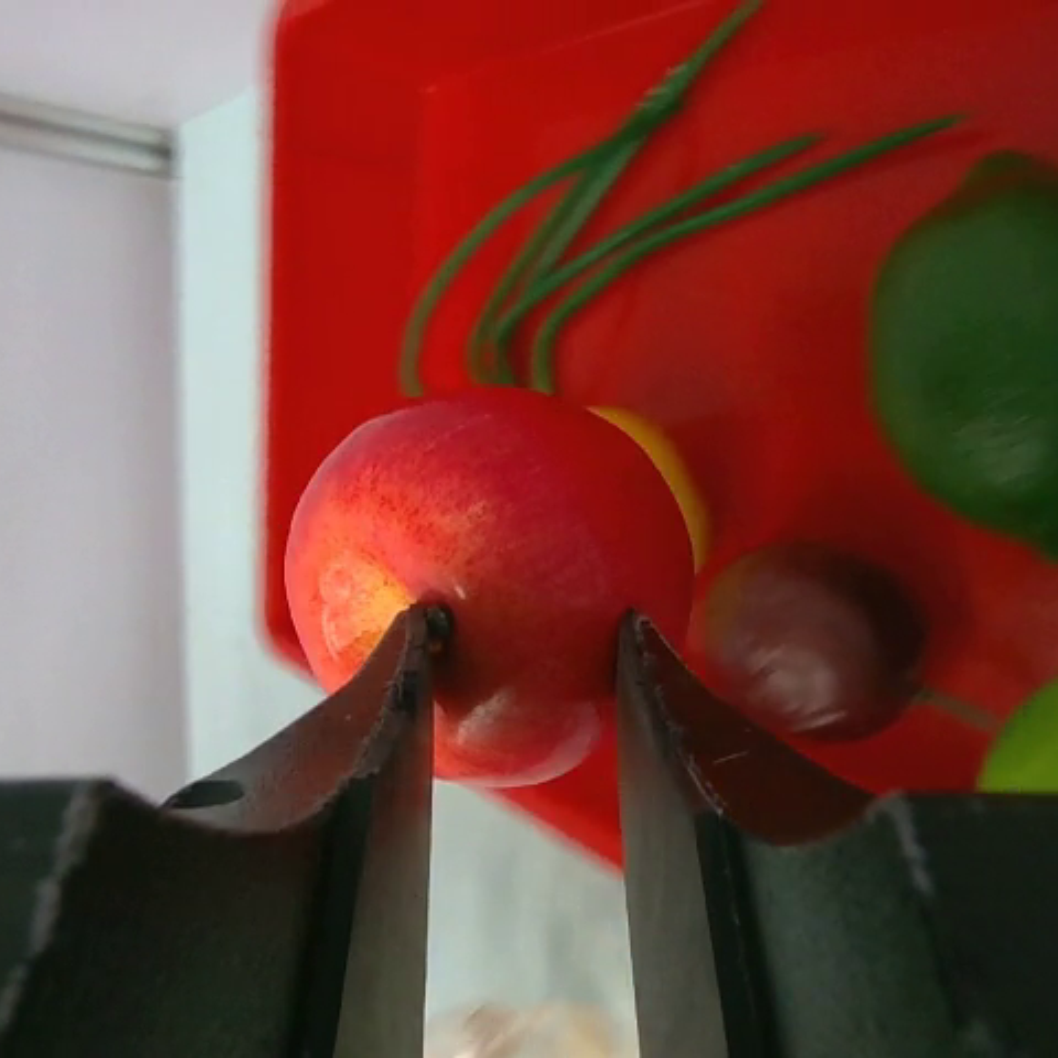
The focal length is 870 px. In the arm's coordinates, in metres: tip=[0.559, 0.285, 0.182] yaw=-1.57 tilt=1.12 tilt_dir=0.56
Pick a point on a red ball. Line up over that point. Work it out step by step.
Red ball: at (488, 554)
Spot straight below the gripper: (531, 623)
Error right in the picture ≈ -0.001 m
Error up in the picture ≈ 0.012 m
Picture right, in the arm's axes = (cos(yaw), sin(yaw)) = (cos(-1.57), sin(-1.57)) = (0.001, -1.000)
Picture up, in the arm's axes = (-sin(yaw), cos(yaw)) = (1.000, 0.001)
Move = error right * picture right + error up * picture up = -0.001 * (0.001, -1.000) + 0.012 * (1.000, 0.001) = (0.012, 0.001) m
Goal = tip + move = (0.559, 0.285) + (0.012, 0.001) = (0.571, 0.286) m
Length of the move = sqrt(0.012^2 + 0.001^2) = 0.012 m
Lined up already (within 0.02 m)? 0.012 < 0.02, so yes
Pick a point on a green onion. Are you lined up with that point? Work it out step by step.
Green onion: at (651, 241)
Spot straight below the gripper: (531, 623)
Error right in the picture ≈ -0.102 m, ignoring height (the point only appears right of the landing spot because of the viewpoint)
Error up in the picture ≈ 0.119 m
Picture right, in the arm's axes = (cos(yaw), sin(yaw)) = (cos(-1.57), sin(-1.57)) = (0.001, -1.000)
Picture up, in the arm's axes = (-sin(yaw), cos(yaw)) = (1.000, 0.001)
Move = error right * picture right + error up * picture up = -0.102 * (0.001, -1.000) + 0.119 * (1.000, 0.001) = (0.119, 0.102) m
Goal = tip + move = (0.559, 0.285) + (0.119, 0.102) = (0.678, 0.387) m
Length of the move = sqrt(0.119^2 + 0.102^2) = 0.157 m
Lined up (within 0.02 m)? 0.157 >= 0.02, so no
